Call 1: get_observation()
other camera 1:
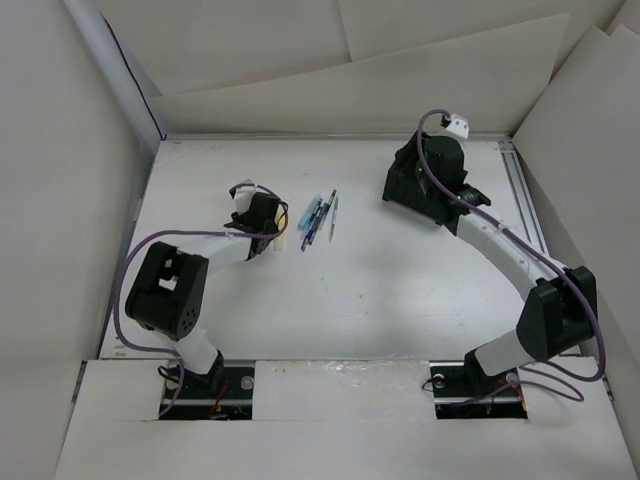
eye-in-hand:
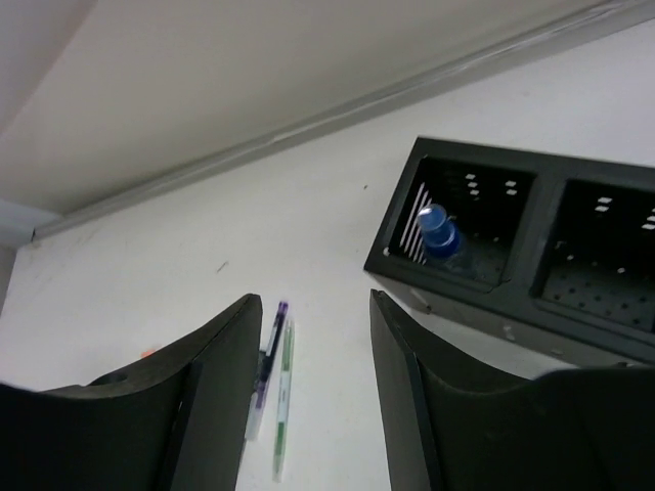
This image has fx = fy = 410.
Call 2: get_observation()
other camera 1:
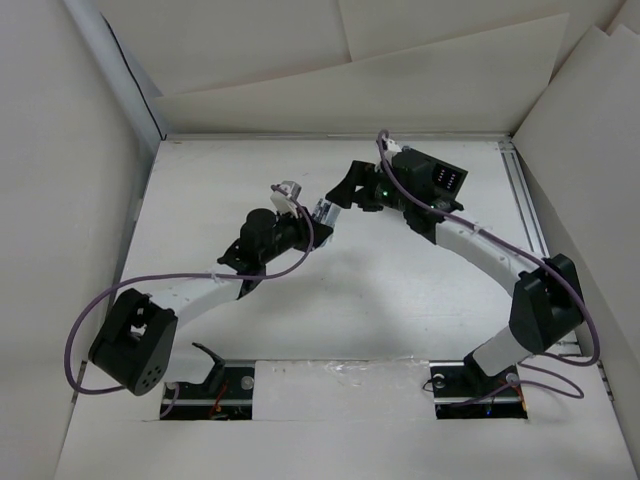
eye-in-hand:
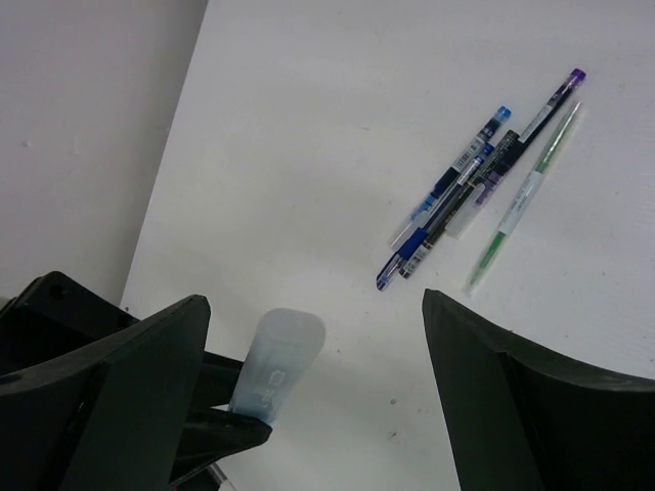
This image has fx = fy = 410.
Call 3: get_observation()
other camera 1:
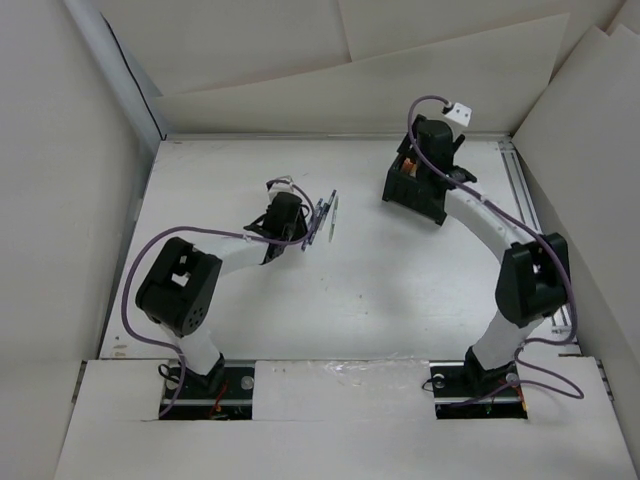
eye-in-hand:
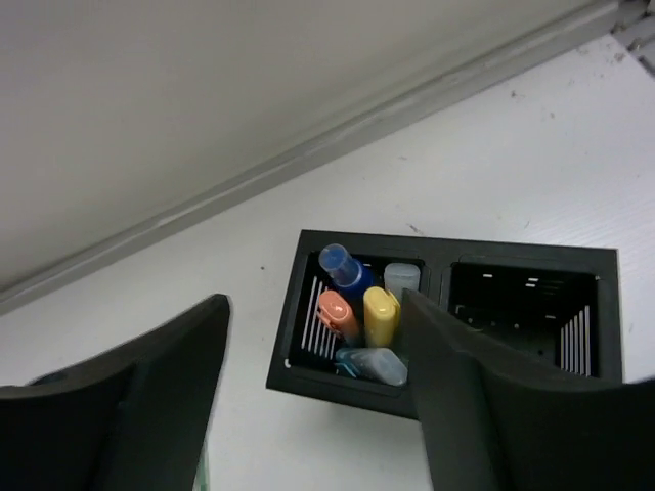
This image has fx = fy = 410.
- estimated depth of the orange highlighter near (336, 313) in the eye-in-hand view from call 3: 24 centimetres
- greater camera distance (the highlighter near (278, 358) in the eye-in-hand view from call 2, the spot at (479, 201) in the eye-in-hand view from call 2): the spot at (479, 201) in the eye-in-hand view from call 2
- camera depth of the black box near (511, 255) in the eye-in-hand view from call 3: 23 centimetres
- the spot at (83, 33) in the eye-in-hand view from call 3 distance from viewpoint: 30 centimetres
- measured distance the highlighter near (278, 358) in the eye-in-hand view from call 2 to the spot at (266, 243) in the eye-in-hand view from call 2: 34 centimetres
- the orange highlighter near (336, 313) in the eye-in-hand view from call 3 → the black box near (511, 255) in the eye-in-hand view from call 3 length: 11 centimetres
